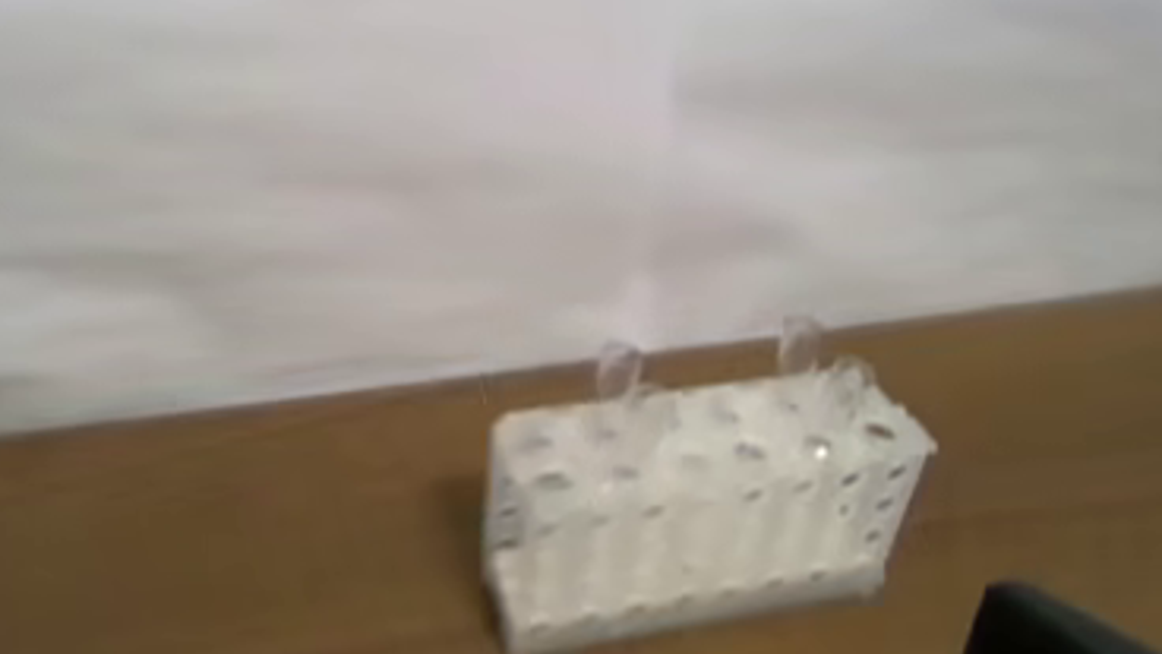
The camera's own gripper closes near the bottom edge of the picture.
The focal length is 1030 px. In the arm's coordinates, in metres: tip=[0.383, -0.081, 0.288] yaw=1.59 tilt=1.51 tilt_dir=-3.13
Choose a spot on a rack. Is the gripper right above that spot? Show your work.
Rack: pixel (699, 526)
Spot straight below the gripper: below the image
Error right in the image ≈ 0.092 m
Error up in the image ≈ 0.257 m
Image right, in the arm's axes = (cos(yaw), sin(yaw)) = (cos(1.59), sin(1.59)) = (-0.019, 1.000)
Image up, in the arm's axes = (-sin(yaw), cos(yaw)) = (-1.000, -0.019)
Move = error right × image right + error up × image up = 0.092 × (-0.019, 1.000) + 0.257 × (-1.000, -0.019) = (-0.259, 0.087) m
Target = tip + move = (0.383, -0.081) + (-0.259, 0.087) = (0.124, 0.006) m
Length of the move = √((-0.259)² + 0.087²) = 0.273 m
Lined up (within 0.02 m)? 0.273 ≥ 0.02, so no
